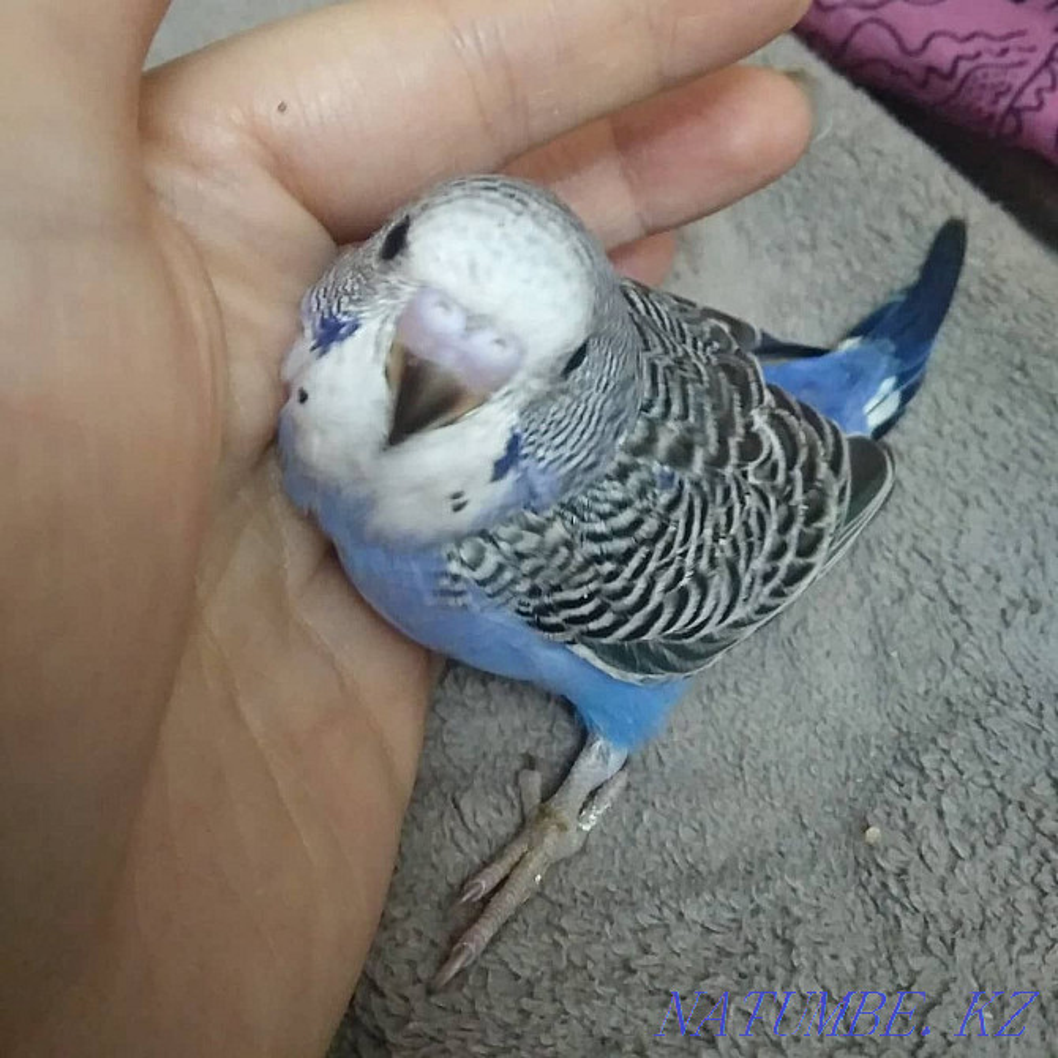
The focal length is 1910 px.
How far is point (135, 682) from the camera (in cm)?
20.8
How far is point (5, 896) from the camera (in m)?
0.202
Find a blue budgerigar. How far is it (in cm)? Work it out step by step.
Position in the image: (577, 468)
Edge pixels: (286, 373), (842, 550)
Apparent span = sqrt((842 - 286)^2 + (550 - 373)^2) = 583 px
Real span ≈ 7.0 cm
Depth = focal length * real span / apparent span = 1910 * 7.0 / 583 = 22.9 cm
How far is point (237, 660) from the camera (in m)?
0.234
